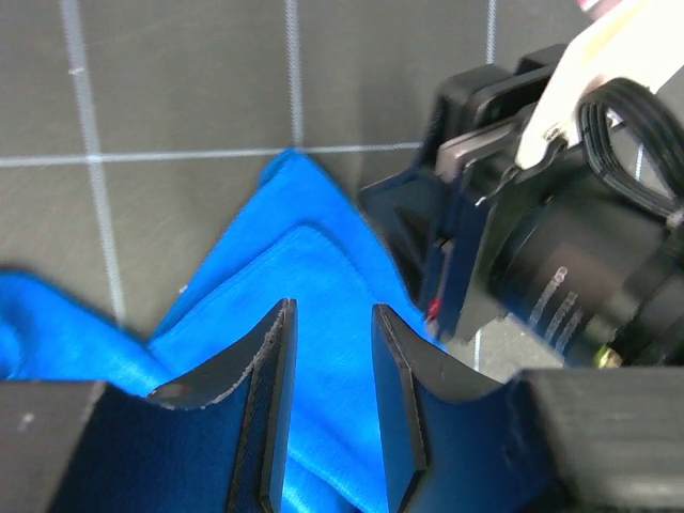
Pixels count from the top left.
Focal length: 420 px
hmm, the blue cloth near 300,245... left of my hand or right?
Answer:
left
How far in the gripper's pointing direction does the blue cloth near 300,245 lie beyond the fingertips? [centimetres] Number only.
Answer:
7.2
